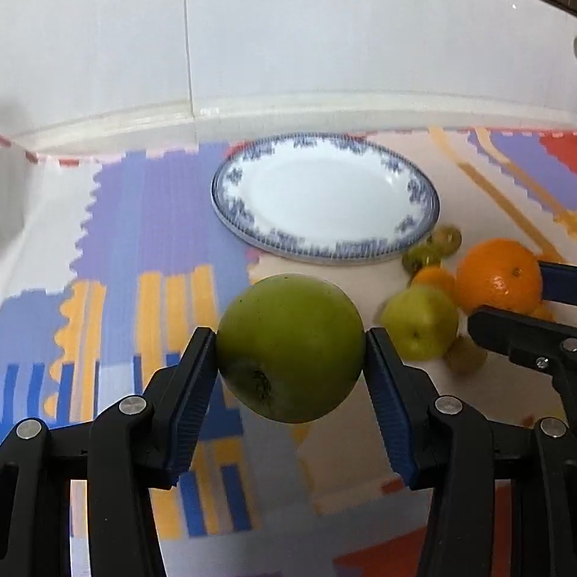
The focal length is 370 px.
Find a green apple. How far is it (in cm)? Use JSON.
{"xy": [290, 346], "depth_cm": 9.7}
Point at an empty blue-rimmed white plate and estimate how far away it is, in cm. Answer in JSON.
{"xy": [324, 200], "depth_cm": 34.7}
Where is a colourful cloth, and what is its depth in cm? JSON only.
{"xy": [151, 254], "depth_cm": 28.7}
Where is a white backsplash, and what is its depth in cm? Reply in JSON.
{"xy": [354, 33], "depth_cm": 38.0}
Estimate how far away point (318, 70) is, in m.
0.404
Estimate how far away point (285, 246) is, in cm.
27.9
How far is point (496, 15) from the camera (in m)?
0.385
